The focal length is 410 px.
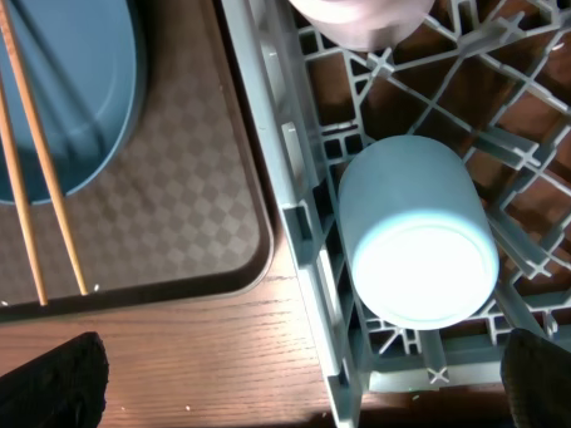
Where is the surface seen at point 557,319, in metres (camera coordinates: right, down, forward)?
(0.191, 0.074, 0.279)

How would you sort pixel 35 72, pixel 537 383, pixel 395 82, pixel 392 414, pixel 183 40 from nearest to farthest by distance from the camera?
pixel 537 383, pixel 395 82, pixel 183 40, pixel 35 72, pixel 392 414

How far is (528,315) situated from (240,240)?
0.196m

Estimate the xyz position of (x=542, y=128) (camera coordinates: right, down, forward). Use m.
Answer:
(0.160, -0.053, 0.248)

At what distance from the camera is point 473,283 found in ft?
0.579

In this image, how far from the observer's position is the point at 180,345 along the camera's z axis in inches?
13.98

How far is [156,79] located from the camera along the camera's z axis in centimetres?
28.7

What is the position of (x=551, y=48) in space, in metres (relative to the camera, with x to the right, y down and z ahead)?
(0.148, -0.092, 0.222)

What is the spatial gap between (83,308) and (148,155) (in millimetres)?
150

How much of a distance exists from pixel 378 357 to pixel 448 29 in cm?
22.8

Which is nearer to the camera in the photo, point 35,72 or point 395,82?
point 395,82

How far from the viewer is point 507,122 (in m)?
0.251

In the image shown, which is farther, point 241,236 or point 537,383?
point 241,236

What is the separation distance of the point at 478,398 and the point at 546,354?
281mm

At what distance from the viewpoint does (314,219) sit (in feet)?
0.738

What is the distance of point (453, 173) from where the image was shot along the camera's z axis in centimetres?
20.1

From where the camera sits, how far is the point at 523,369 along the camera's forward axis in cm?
8.6

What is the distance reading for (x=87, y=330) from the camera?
0.373m

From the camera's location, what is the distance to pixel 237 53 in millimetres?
177

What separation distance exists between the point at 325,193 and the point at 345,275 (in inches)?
2.43

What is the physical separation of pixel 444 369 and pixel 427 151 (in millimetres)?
115

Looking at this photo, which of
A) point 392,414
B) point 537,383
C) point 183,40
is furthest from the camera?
point 392,414

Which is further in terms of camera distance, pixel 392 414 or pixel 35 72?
pixel 392 414
